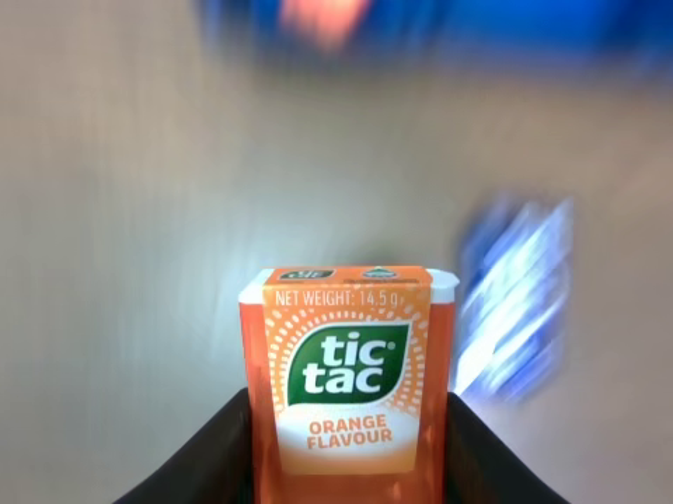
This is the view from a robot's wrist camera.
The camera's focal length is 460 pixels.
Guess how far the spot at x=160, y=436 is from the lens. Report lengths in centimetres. Depth: 21.7 centimetres.
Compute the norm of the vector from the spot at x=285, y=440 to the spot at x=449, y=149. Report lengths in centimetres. Just about 18.0 centimetres.
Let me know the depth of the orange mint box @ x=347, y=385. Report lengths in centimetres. Looks like 7.4 centimetres.
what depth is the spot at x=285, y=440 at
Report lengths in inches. Depth: 3.0 inches.
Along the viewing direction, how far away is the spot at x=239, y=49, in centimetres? The camera is 23.0 centimetres from the spot at x=239, y=49.
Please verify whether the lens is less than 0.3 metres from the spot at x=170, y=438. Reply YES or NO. YES
